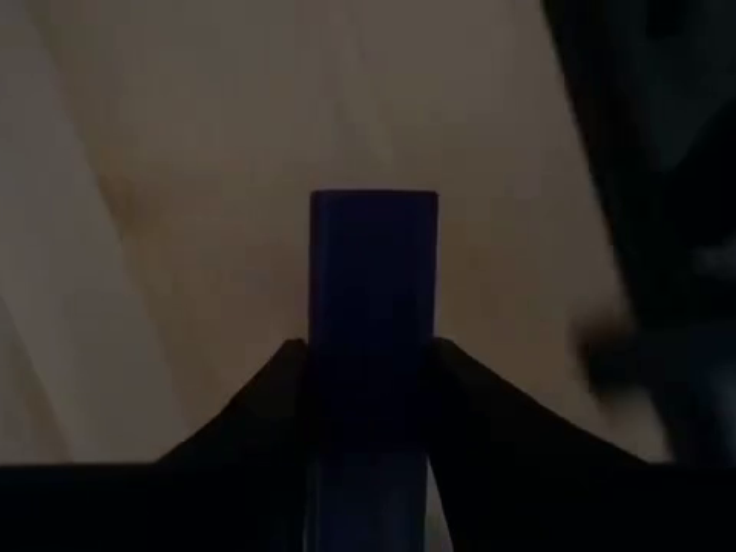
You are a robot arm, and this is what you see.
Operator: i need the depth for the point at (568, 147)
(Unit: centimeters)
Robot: 15.9
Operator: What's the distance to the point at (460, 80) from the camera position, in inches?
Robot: 6.1
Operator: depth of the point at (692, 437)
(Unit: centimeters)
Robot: 17.2
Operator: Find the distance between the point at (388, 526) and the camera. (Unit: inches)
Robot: 3.7
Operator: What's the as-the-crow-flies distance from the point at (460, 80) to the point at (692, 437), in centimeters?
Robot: 13.8
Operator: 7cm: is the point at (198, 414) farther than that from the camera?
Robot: yes
